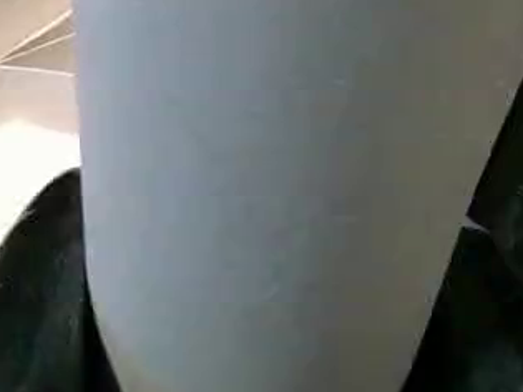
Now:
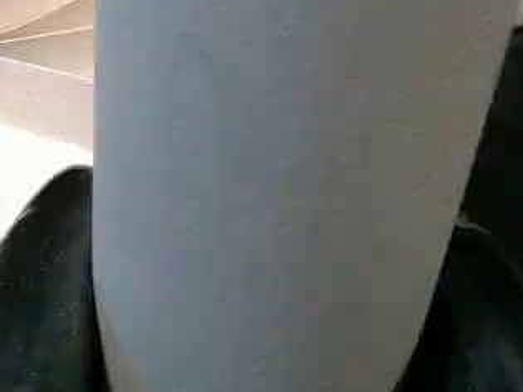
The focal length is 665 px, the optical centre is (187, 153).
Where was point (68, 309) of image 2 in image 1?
on the gripper
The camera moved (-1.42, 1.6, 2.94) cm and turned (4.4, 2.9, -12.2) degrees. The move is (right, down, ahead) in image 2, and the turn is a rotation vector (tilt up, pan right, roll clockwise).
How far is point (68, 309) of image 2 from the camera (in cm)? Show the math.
Same point in image 1: it moves with the camera, so can't triangulate
Depth ≈ 6.4 cm
